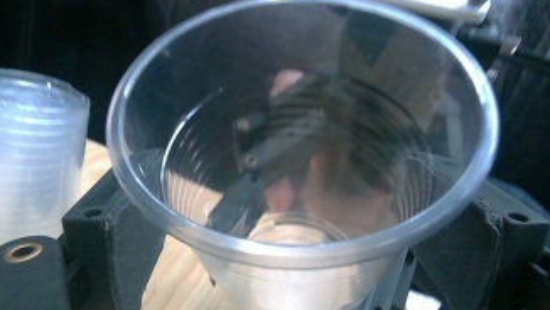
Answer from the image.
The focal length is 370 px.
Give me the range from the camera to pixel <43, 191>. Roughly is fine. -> About 15 cm.
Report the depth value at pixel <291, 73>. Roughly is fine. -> About 13 cm.
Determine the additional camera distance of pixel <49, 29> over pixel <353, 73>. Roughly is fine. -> About 110 cm.
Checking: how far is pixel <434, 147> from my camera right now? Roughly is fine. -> About 10 cm.
